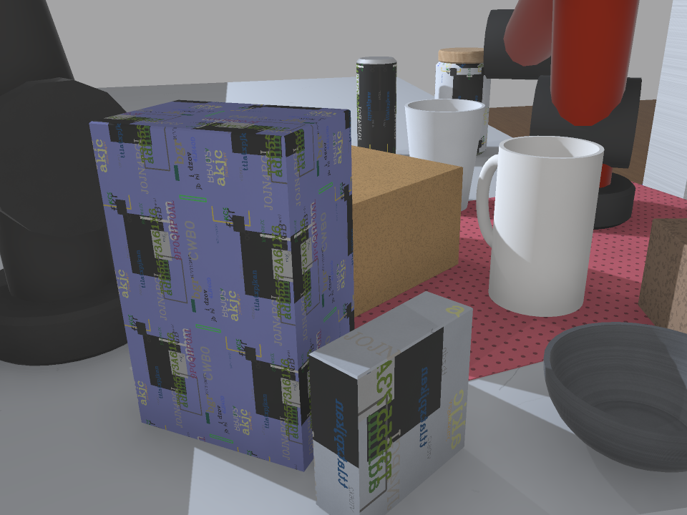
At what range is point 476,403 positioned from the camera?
14.28 inches

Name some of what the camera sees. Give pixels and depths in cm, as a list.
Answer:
- bowl (625, 389): 35.7 cm
- can (376, 103): 83.5 cm

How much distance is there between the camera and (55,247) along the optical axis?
405 mm

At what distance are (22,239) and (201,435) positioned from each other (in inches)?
6.95

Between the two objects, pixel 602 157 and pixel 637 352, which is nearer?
pixel 637 352

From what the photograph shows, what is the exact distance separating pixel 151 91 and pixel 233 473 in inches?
54.69

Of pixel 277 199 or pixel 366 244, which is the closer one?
pixel 277 199

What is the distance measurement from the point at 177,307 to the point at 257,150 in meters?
0.096

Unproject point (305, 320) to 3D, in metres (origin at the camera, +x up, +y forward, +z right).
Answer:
(-0.028, 0.289, -0.017)

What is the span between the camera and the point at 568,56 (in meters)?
0.531

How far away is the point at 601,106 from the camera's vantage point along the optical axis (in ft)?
1.854

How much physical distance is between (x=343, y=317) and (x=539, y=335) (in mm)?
166

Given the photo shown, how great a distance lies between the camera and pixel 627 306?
465 mm

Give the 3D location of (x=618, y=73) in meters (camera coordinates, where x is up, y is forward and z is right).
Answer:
(0.156, 0.540, 0.233)

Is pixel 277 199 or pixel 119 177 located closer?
pixel 277 199

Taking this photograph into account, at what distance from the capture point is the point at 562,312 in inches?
17.85

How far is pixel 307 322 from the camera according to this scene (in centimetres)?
29.2

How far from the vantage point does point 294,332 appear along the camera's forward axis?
28.3cm
